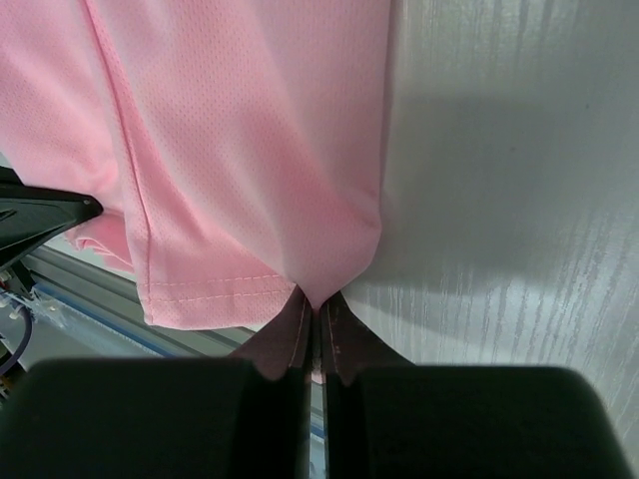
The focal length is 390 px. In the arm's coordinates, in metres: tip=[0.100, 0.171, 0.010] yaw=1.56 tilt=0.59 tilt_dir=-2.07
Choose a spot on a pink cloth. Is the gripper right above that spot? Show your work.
Pink cloth: at (218, 124)
Going straight down, the gripper lands at: (321, 286)
Offset right in the picture: about -0.035 m
Offset up in the picture: about 0.061 m
Picture right, in the arm's axes = (cos(yaw), sin(yaw)) = (cos(1.56), sin(1.56)) = (0.011, 1.000)
Picture up, in the arm's axes = (-sin(yaw), cos(yaw)) = (-1.000, 0.011)
Move = offset right * picture right + offset up * picture up = -0.035 * (0.011, 1.000) + 0.061 * (-1.000, 0.011) = (-0.061, -0.034) m
Target = tip + move = (0.100, 0.171) + (-0.061, -0.034) = (0.039, 0.137) m
Distance to move = sqrt((-0.061)^2 + (-0.034)^2) = 0.070 m
Lined up (within 0.02 m)? 0.070 >= 0.02, so no
